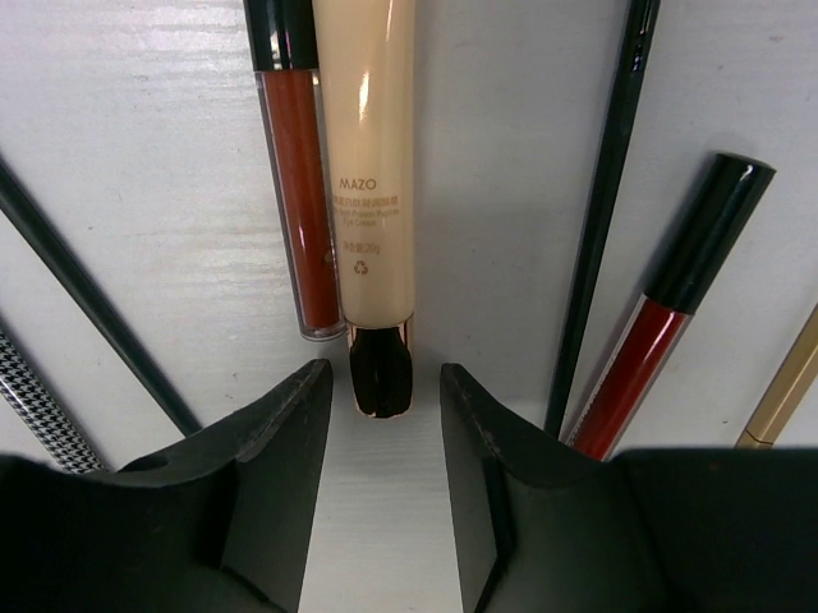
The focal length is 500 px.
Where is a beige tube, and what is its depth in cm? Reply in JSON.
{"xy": [364, 35], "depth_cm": 10.0}
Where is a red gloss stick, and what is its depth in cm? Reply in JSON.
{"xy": [734, 185], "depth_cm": 11.4}
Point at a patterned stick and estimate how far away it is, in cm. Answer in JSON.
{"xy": [23, 392], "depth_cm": 14.9}
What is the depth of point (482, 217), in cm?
12.8
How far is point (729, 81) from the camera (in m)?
0.113
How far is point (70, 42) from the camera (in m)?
0.110
